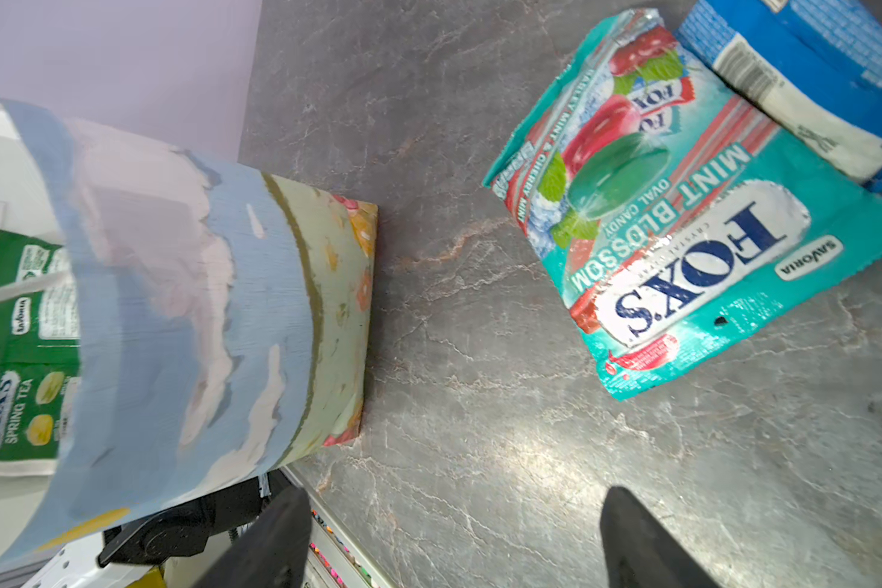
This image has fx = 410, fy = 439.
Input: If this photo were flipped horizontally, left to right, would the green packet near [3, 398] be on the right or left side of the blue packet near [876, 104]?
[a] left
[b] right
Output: [b]
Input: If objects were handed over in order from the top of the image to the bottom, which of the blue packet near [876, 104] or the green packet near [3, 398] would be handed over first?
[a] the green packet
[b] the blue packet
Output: [b]
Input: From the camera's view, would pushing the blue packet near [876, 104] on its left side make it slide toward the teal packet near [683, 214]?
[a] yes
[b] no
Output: [b]
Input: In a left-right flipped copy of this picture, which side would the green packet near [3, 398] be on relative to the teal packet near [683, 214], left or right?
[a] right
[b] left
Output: [a]
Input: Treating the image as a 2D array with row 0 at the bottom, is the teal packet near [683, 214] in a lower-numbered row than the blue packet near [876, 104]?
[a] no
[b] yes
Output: [b]
